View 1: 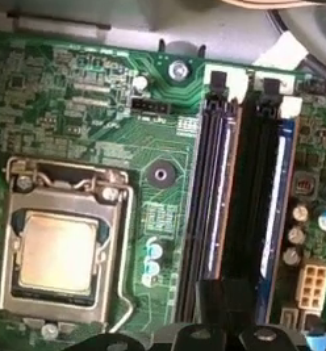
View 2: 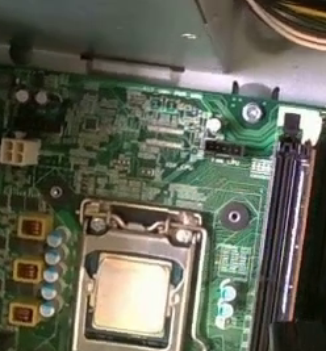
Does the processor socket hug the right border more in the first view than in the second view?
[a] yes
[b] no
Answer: [b]
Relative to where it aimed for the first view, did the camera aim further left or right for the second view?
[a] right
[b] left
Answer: [b]
